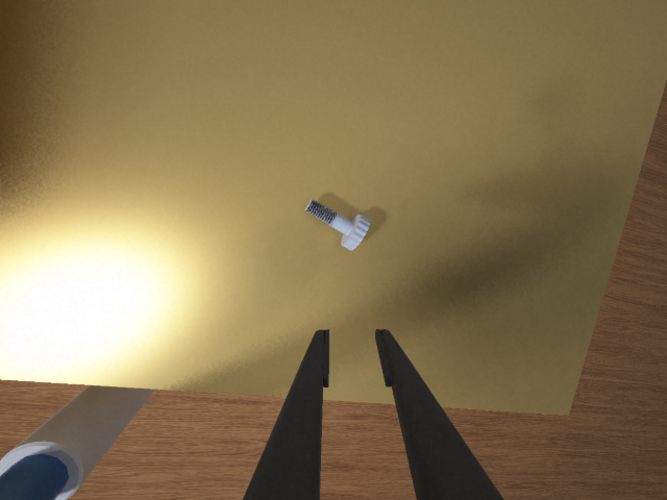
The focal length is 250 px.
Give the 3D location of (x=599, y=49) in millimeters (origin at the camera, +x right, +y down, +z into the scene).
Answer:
(424, -320, 398)

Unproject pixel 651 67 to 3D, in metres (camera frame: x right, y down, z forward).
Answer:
(0.536, -0.308, 0.421)

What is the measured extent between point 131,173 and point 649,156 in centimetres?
255.9

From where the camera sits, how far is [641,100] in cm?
42.4

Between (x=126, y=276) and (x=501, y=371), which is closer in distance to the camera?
(x=126, y=276)

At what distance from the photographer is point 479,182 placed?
0.386 meters

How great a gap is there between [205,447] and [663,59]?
193.3 centimetres

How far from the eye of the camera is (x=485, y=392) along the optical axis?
1.421 feet

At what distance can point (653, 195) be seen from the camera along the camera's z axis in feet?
5.179

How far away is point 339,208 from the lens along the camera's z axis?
350 mm

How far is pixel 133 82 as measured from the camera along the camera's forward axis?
0.949ft

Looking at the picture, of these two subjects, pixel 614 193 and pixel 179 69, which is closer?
pixel 179 69

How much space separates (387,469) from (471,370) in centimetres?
147.3

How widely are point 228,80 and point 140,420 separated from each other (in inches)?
59.87

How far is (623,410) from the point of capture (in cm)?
175.0

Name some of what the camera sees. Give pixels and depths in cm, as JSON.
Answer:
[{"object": "bolt", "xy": [342, 224], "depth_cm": 31.9}]

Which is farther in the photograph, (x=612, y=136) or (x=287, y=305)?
(x=612, y=136)

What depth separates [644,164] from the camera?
1536 millimetres
